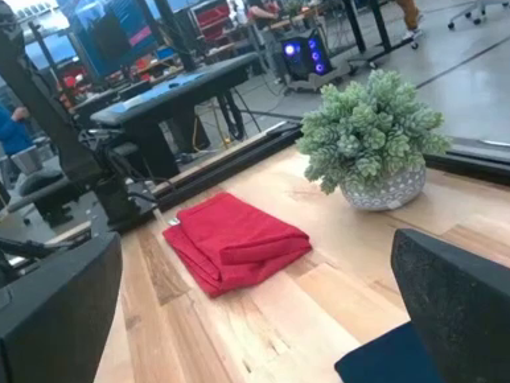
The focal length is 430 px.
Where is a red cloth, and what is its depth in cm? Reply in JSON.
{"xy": [229, 254], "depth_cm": 46.6}
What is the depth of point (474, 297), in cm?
7.7
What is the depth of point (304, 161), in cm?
71.4
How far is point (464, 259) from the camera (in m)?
0.085
